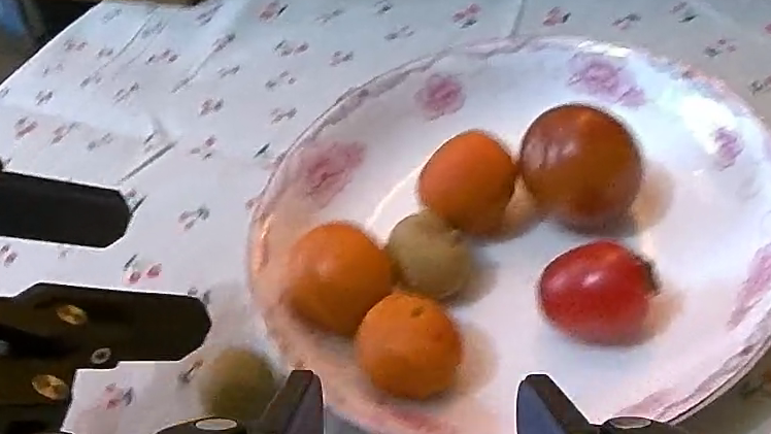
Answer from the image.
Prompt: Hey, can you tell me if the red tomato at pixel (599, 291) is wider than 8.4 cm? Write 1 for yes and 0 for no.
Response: 0

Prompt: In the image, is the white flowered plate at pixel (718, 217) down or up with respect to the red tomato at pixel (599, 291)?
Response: up

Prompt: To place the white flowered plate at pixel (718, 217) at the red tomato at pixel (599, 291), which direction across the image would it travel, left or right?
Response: left

